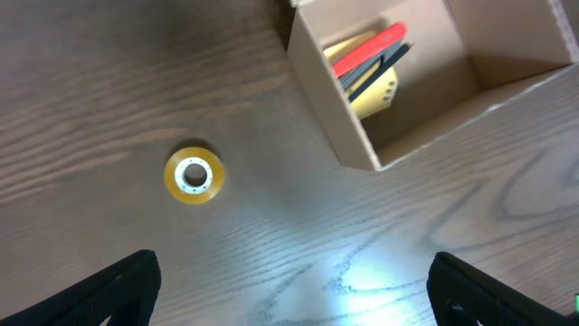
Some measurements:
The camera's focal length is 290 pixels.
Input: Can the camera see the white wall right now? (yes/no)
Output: no
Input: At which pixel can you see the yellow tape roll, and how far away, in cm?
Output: <192, 175>, 30 cm
